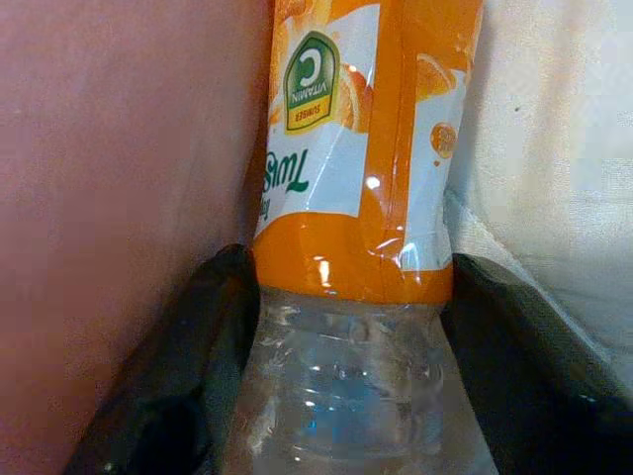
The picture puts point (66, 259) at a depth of 2.7 inches.
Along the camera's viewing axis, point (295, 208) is 3.3 inches out.
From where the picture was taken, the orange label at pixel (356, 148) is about 3.2 inches away.
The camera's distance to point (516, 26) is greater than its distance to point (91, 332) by 1.1 inches.
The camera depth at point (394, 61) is 3.2 inches.
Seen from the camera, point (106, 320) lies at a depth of 2.9 inches.
